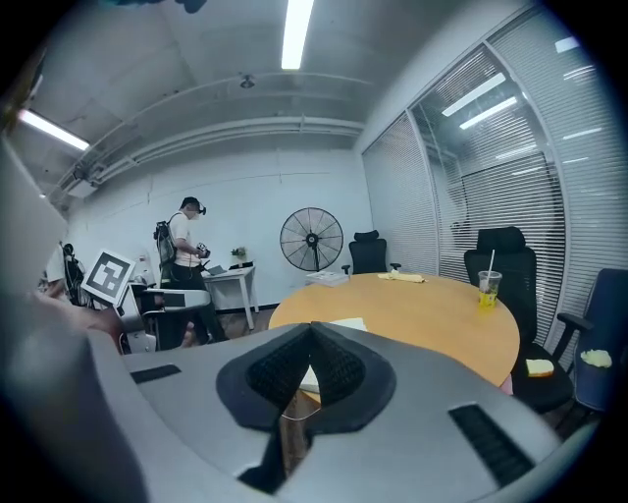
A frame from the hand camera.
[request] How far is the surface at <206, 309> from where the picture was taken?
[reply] It's 1.29 meters away.
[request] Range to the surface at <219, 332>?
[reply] 1.34 meters.
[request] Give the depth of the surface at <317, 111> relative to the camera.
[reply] The surface at <317, 111> sits about 2.05 meters away.
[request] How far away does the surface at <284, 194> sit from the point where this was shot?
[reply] 2.21 meters, roughly.
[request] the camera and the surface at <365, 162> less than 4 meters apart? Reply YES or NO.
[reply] YES
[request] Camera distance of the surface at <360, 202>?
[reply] Approximately 2.34 meters.
